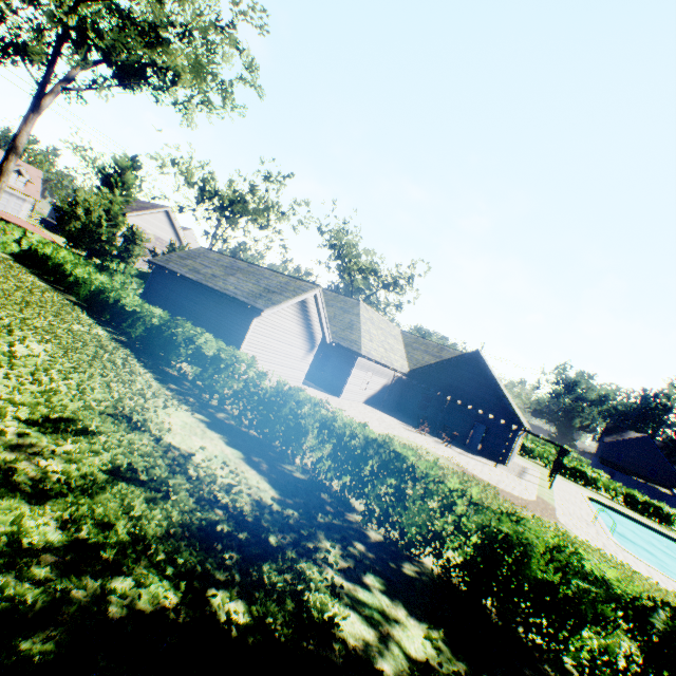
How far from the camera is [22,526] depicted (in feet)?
10.4

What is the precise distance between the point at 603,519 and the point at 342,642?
38010 mm

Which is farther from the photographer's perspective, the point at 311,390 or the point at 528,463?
the point at 528,463

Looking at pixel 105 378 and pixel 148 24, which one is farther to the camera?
pixel 148 24

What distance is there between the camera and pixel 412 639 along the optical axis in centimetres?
473

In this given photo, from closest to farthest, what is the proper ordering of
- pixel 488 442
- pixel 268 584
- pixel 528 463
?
pixel 268 584 < pixel 488 442 < pixel 528 463

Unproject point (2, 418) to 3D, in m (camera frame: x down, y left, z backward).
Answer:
(1.10, 4.57, -4.60)

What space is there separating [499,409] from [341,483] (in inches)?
900

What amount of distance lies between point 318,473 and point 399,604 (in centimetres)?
313

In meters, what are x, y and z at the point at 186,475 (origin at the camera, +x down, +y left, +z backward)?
(2.20, 2.42, -5.40)

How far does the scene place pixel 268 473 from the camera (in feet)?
25.3

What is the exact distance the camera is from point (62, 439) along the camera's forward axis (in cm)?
488

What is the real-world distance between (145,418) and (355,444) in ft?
14.8

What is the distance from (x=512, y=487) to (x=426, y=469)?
15.1 meters

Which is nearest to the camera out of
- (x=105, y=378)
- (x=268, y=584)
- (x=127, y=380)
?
(x=268, y=584)

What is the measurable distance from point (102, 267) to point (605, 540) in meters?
36.8

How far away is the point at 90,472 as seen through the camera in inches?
173

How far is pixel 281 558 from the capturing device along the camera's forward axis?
4980 millimetres

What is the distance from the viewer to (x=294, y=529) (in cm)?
594

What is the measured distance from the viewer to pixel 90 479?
4.31 m

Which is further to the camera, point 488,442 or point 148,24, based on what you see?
point 488,442

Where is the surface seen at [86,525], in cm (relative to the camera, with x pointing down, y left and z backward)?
(200, 269, -361)

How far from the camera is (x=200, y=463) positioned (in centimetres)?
651
